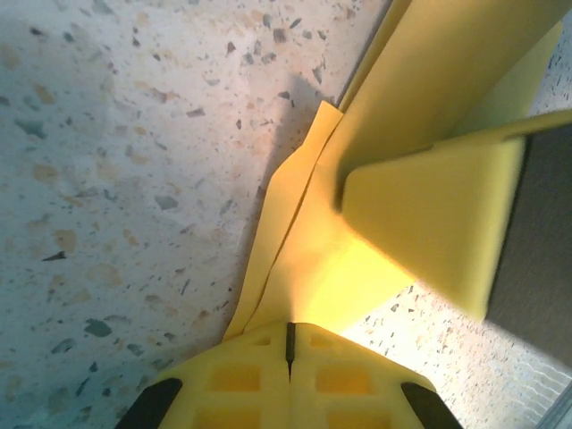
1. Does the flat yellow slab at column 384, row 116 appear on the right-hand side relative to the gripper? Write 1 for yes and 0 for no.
1
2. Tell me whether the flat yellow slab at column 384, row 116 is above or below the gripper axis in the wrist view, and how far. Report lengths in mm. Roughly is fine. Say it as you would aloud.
fifty-four millimetres up
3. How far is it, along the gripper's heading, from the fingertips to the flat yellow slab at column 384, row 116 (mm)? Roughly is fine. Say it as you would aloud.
twenty-seven millimetres
